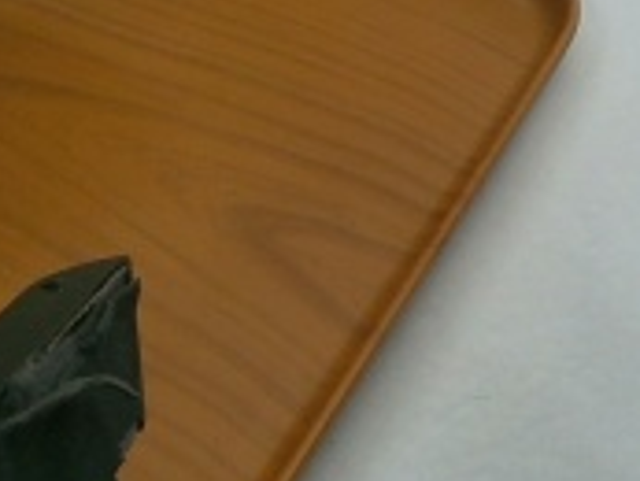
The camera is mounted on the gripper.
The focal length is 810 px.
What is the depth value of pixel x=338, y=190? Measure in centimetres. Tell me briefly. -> The range from the camera to pixel x=338, y=190 is 20.0 centimetres.
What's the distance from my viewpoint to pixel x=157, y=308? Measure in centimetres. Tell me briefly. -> The camera sees pixel x=157, y=308 at a depth of 18.5 centimetres.
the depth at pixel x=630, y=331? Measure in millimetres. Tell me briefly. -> Pixel x=630, y=331 has a depth from the camera of 175 millimetres.
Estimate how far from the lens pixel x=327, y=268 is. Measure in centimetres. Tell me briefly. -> The depth of pixel x=327, y=268 is 18.7 centimetres.
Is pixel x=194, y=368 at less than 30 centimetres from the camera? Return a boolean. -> true
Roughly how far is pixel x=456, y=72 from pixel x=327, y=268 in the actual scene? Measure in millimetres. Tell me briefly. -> From pixel x=456, y=72 to pixel x=327, y=268 it is 71 millimetres.
